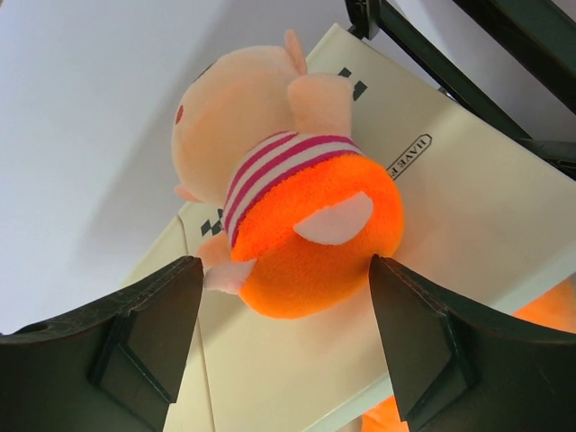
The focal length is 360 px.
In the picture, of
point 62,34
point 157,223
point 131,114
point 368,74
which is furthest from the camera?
point 157,223

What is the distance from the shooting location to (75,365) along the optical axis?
6.1 centimetres

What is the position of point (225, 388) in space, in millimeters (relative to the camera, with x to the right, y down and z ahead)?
(-38, 110, 223)

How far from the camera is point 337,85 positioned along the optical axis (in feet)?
0.52

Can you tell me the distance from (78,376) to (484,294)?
0.454ft

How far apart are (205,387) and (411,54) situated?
28.6 centimetres

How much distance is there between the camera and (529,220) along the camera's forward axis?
13.7cm

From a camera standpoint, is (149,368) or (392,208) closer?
(149,368)

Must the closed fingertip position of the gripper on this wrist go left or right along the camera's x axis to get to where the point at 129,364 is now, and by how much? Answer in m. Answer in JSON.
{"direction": "left", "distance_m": 0.034}

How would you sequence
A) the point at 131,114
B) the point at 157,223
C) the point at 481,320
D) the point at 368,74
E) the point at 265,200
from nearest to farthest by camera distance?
1. the point at 481,320
2. the point at 265,200
3. the point at 368,74
4. the point at 131,114
5. the point at 157,223

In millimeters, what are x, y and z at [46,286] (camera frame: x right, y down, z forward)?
(-350, 105, 511)

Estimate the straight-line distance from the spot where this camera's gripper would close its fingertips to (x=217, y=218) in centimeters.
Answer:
16.9

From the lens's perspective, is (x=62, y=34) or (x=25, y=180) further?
(x=25, y=180)

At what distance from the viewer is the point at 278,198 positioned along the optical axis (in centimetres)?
14.1

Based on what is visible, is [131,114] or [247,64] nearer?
[247,64]

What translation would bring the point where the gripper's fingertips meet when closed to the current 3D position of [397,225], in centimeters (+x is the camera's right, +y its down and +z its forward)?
(5.1, -1.4, 0.3)

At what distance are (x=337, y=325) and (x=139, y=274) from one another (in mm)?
268

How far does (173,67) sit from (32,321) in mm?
461

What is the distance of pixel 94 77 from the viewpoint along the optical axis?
0.35 metres

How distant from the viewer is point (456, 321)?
78 millimetres

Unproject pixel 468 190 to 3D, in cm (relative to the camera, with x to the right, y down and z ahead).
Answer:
(8.2, -1.1, 15.9)

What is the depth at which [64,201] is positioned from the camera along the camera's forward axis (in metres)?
0.43

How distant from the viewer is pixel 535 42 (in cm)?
12.4

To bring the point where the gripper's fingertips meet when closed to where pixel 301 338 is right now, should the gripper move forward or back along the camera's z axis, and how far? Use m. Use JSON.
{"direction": "forward", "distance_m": 0.046}

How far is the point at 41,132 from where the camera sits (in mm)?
371

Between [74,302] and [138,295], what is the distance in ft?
1.81

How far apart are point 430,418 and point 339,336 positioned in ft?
0.30
